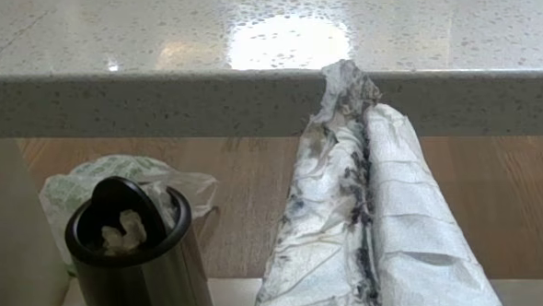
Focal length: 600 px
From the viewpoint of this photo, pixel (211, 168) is 67 inches away.
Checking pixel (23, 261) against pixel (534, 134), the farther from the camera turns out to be pixel (23, 261).
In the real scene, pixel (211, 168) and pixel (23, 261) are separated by 26 inches, point to point.
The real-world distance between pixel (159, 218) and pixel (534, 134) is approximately 29 inches.
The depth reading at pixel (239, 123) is 13 inches.
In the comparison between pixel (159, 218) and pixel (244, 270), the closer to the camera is pixel (159, 218).
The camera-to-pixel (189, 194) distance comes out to 57 inches.
